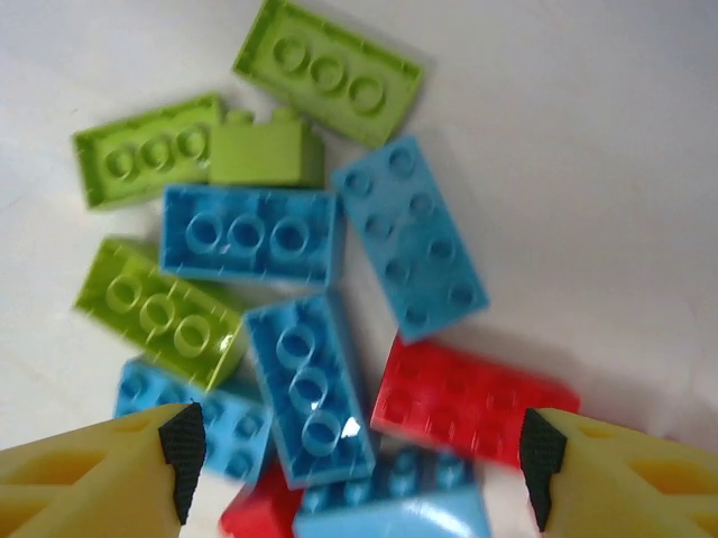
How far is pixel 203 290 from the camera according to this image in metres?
0.164

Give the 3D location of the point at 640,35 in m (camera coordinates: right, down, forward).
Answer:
(0.096, -0.079, 0.148)

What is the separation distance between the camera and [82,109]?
18.7cm

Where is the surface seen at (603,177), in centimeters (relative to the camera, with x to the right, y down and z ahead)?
(8.6, -3.2, 15.3)

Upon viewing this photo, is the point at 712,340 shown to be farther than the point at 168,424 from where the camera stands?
Yes

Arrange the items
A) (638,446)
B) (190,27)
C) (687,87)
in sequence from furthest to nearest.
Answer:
(190,27), (687,87), (638,446)

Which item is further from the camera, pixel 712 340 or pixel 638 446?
pixel 712 340

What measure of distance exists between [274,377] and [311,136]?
0.085 meters

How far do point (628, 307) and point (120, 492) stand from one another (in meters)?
0.160

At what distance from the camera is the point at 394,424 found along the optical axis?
0.499ft

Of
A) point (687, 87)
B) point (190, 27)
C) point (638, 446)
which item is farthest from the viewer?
point (190, 27)

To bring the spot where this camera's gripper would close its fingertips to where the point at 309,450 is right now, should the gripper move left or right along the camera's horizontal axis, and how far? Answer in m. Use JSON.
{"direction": "left", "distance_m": 0.018}

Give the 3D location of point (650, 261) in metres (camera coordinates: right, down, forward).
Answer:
(0.102, -0.003, 0.152)

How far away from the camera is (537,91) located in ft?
0.508

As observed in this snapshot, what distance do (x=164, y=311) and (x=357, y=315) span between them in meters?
0.073

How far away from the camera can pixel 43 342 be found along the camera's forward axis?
19.9 cm

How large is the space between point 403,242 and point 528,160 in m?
0.055

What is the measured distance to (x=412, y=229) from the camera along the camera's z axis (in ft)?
0.484

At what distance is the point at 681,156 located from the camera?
0.148 metres

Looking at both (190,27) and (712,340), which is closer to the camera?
(712,340)

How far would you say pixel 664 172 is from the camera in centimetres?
14.9

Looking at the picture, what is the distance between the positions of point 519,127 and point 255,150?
0.306 feet

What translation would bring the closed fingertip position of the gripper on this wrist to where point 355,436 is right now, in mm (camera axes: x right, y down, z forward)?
(-2, 25, 61)

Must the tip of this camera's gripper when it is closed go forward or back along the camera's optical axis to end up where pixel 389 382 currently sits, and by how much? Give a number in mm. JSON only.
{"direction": "forward", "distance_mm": 57}

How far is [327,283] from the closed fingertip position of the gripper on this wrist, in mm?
63

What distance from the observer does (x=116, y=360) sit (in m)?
0.192

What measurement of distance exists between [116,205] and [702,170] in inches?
8.52
